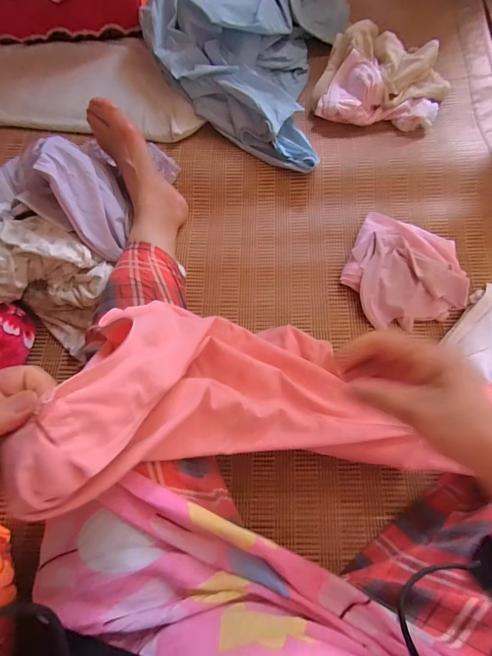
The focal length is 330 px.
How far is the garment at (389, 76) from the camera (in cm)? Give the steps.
Endpoints: (328, 60), (447, 94)
Real size ~ 21.9 cm
Size in the image = sqrt((447 - 328)**2 + (94 - 60)**2) = 124 px
Depth = focal length * real size / size in the image = 330 * 21.9 / 124 = 58.3 cm
